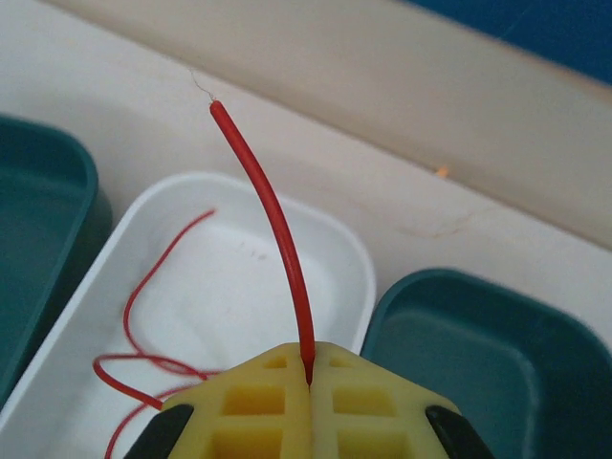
[request] depth check: pixel [324, 206] beyond pixel [214, 316]?
(A) No (B) Yes
[reply] (B)
[request] depth check: pixel [51, 188] beyond pixel [124, 63]?
(A) No (B) Yes
[reply] (A)
[request] Depth of pixel [434, 112] from the viewer?
(A) 18.2 centimeters (B) 10.9 centimeters (C) 30.3 centimeters (D) 50.5 centimeters
[reply] (C)
